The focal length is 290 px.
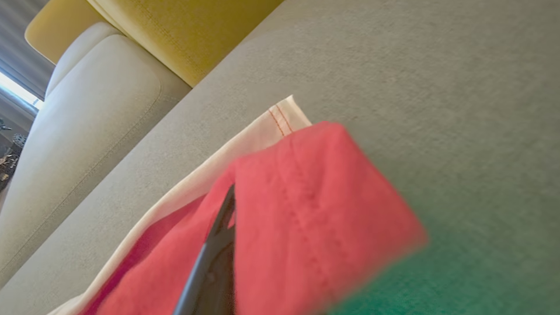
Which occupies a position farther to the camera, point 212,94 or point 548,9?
point 212,94

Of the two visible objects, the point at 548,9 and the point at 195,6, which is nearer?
the point at 548,9

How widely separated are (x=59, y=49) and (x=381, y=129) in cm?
284.9

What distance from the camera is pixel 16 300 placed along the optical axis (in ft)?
0.853

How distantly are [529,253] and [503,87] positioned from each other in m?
0.077

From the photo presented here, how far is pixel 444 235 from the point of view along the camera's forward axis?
11.8cm

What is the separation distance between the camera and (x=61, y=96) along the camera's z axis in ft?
3.116

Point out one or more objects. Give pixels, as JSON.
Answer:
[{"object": "red cloth", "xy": [316, 214]}]

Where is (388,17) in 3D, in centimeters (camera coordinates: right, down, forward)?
(7.6, -10.0, 21.6)

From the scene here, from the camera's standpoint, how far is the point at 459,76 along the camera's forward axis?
15.6 cm

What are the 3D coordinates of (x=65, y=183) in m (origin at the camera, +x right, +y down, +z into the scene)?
(-0.395, 0.047, 0.486)

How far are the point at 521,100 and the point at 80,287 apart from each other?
0.983 ft

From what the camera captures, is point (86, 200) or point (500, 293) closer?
point (500, 293)

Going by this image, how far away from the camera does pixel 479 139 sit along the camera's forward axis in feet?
0.438

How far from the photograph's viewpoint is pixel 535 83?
13.6 cm

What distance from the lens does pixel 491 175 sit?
0.403 feet

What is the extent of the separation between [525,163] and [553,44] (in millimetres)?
67

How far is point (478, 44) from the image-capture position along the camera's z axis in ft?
0.534
